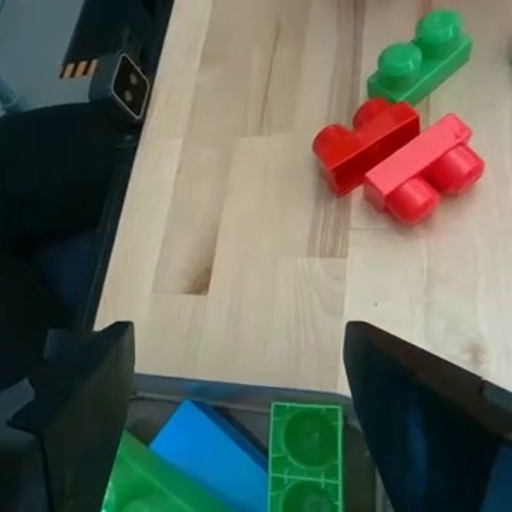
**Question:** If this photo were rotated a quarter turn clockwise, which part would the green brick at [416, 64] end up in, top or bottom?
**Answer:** bottom

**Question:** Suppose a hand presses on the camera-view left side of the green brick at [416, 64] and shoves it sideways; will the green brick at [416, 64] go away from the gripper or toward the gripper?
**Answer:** away from the gripper

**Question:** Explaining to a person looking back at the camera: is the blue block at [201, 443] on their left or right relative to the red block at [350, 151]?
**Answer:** right

